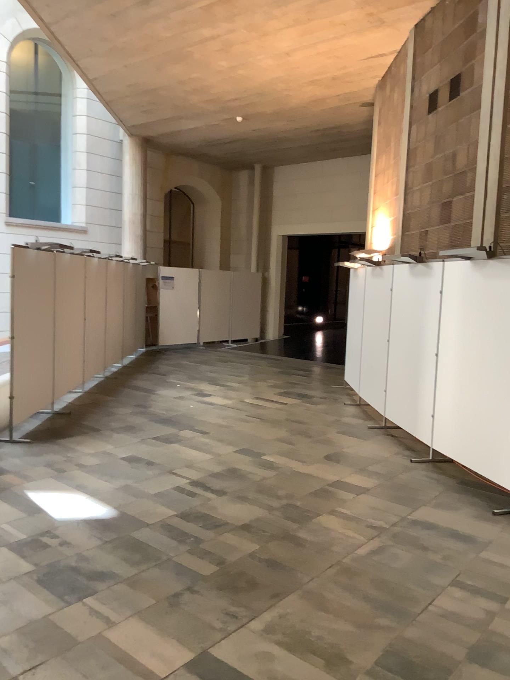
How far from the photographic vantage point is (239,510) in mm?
4125

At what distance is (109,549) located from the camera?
3469mm

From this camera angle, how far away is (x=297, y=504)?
427cm

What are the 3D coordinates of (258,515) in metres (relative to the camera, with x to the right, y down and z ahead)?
(0.03, 1.30, 4.05)

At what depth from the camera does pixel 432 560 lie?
11.5ft

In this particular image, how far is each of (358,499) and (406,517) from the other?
425 millimetres

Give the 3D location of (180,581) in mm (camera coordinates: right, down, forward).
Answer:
(-404, 1374, 3139)

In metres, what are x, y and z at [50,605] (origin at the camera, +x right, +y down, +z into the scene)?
(-1.03, 1.38, 2.87)

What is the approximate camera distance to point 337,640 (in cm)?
270

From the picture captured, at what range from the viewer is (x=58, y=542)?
354 centimetres

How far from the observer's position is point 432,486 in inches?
188

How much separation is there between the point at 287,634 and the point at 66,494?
2.22 metres

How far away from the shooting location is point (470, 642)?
271 centimetres

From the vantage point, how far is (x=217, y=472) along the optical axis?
485 centimetres
